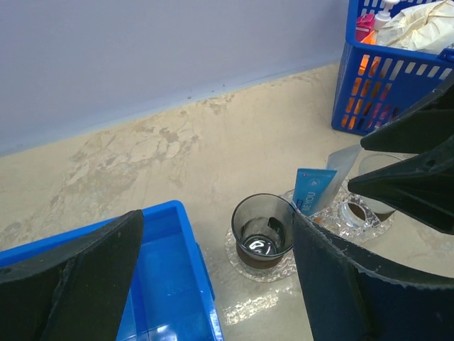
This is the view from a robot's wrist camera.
Check: the blue bin at column 374, row 92 lies to the left of the end effector? Write 1 for yes and 0 for no. 0
Is the dark cup at column 262, row 218 positioned to the left or right of the gripper in this frame? Use a full sentence. From the hand's current position, the dark cup at column 262, row 218 is to the right.
how much further forward from fingertips to the blue bin at column 374, row 92
Roughly is fine. Use a full sentence. To be level with the blue bin at column 374, row 92, the gripper must still advance 0.33 metres.
